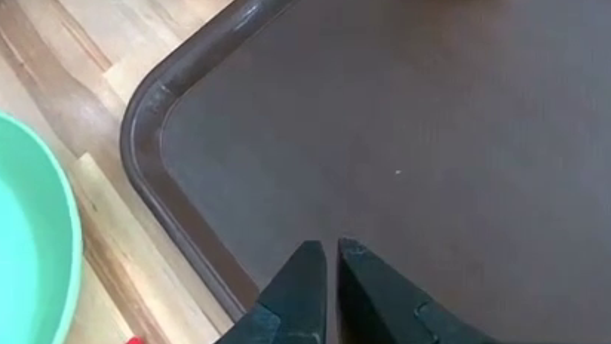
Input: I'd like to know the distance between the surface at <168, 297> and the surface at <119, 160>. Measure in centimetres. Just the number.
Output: 10.8
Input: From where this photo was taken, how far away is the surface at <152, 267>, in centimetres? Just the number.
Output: 31.5
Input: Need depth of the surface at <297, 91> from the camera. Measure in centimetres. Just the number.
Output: 33.8
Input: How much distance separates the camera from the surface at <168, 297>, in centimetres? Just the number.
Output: 30.6
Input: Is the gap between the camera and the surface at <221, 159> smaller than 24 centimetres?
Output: no
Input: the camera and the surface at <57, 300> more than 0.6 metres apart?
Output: no
